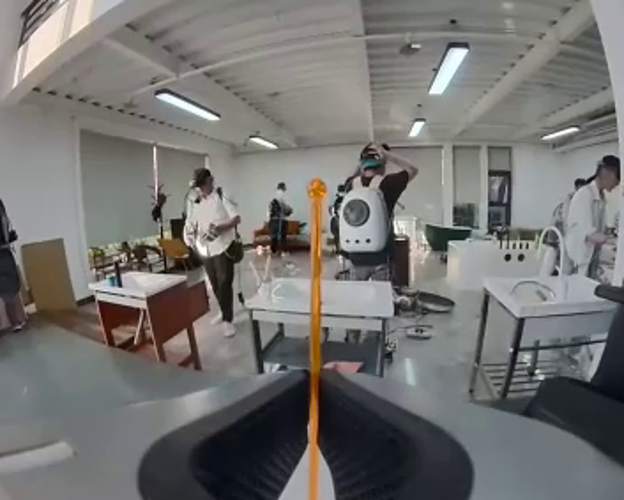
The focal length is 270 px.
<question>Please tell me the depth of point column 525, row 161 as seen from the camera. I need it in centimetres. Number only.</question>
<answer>443.4</answer>
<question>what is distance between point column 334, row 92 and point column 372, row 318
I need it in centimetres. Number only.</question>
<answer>354.7</answer>
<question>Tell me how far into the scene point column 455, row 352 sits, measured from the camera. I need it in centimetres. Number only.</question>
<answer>202.2</answer>
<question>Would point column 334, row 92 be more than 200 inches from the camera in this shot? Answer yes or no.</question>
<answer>No</answer>
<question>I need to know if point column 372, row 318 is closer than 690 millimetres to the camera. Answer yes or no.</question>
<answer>No</answer>
